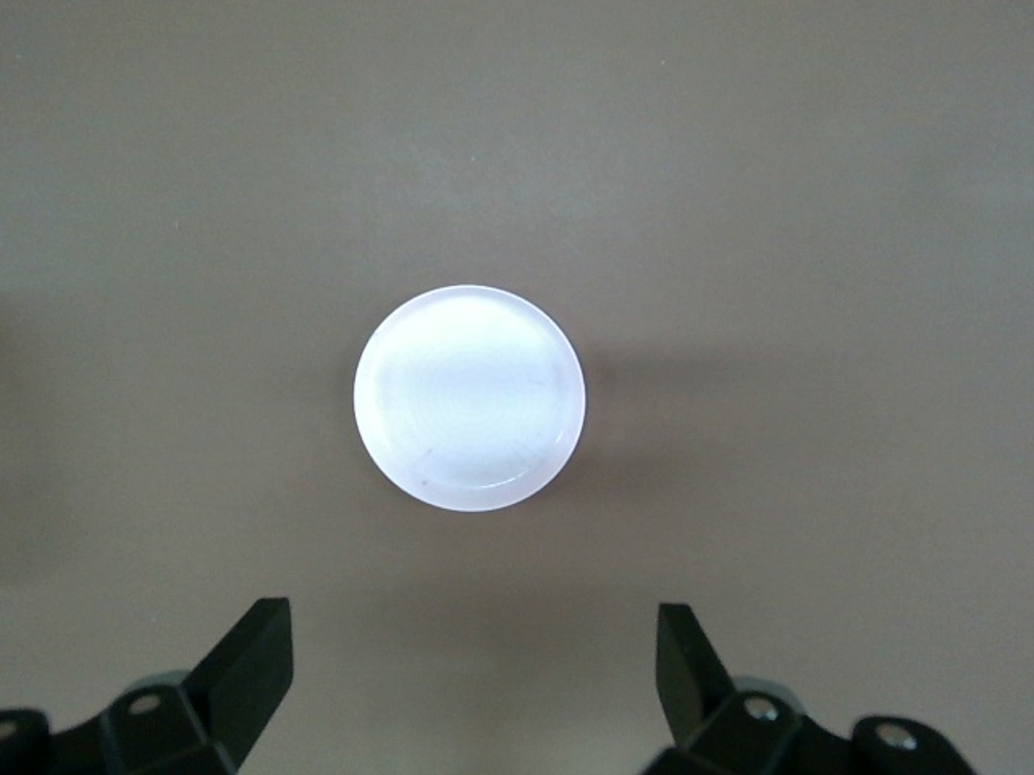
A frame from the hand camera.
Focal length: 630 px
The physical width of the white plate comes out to 18.6 cm.
